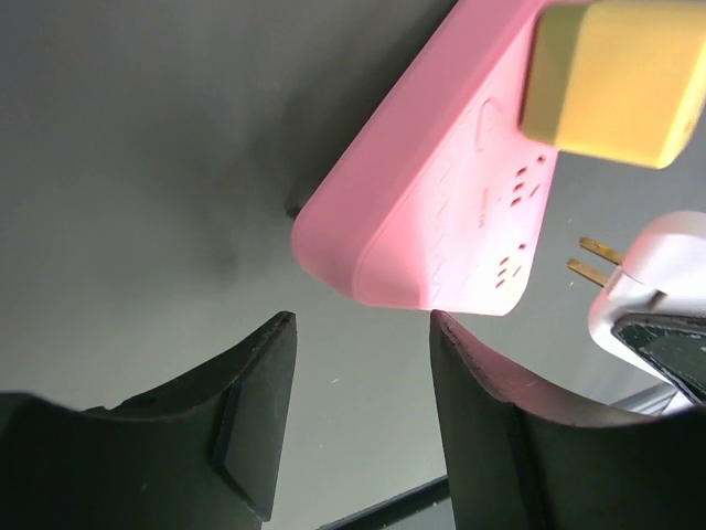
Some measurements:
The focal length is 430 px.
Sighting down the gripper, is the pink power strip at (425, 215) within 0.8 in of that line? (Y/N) N
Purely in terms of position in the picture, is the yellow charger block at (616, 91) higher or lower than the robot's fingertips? higher
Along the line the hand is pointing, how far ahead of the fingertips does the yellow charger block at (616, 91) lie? 3.1 cm
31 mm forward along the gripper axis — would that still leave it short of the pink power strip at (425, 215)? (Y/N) N
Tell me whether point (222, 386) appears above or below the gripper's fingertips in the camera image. below
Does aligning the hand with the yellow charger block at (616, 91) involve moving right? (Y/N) Y
